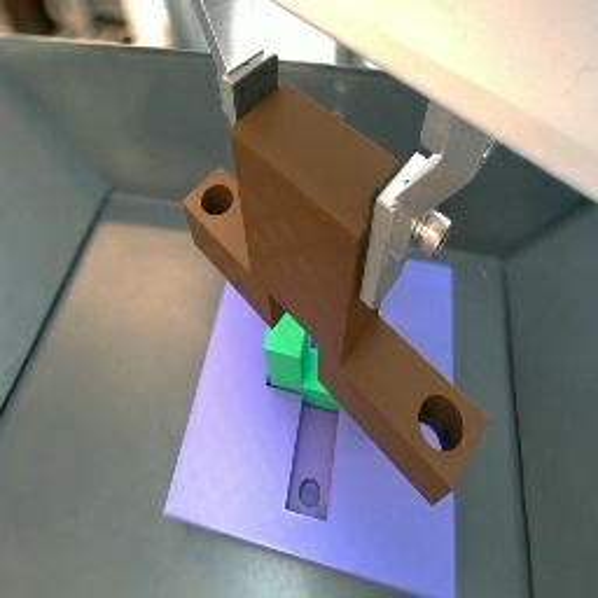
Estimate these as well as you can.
The surface at (360,444) from the surface at (328,311), distance?
(1) 5.6 centimeters
(2) 10.3 centimeters
(3) 19.1 centimeters
(4) 35.4 centimeters
3

The surface at (360,444) vs the surface at (328,311): is the first one nearer the camera?
(1) No
(2) Yes
1

Please report the distance between the lens and the surface at (40,381).
(1) 19.6 centimeters
(2) 40.6 centimeters
(3) 9.5 centimeters
(4) 84.0 centimeters
2

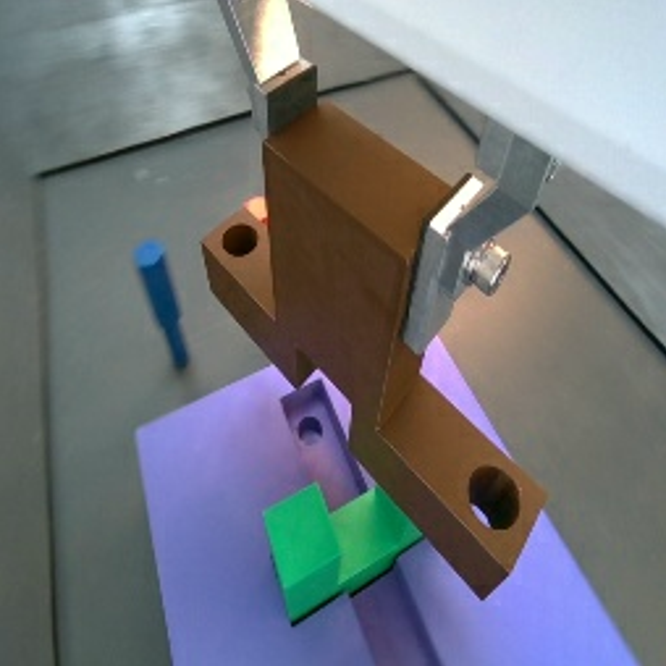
The surface at (397,494) from the surface at (266,363), distance?
(1) 47.8 centimeters
(2) 21.9 centimeters
2

The surface at (77,538) vs the surface at (509,517): is the first one nearer the camera?
(1) No
(2) Yes
1

Please report the distance between the lens and the surface at (266,363).
(1) 128.0 centimeters
(2) 37.7 centimeters
(3) 20.5 centimeters
(4) 69.5 centimeters
2

